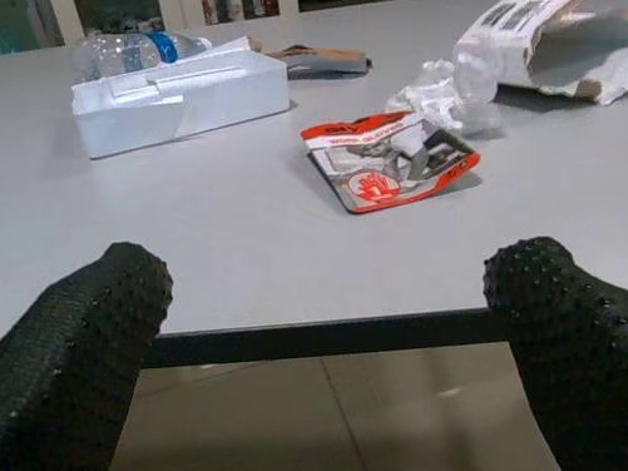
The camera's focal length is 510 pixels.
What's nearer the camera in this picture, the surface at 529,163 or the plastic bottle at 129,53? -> the surface at 529,163
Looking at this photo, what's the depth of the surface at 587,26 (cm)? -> 36.2 centimeters
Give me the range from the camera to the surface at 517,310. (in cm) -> 9.6 centimeters
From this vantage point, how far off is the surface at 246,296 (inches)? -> 8.8 inches
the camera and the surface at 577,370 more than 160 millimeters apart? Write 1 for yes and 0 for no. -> 0
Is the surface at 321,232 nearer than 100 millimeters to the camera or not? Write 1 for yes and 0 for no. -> 0
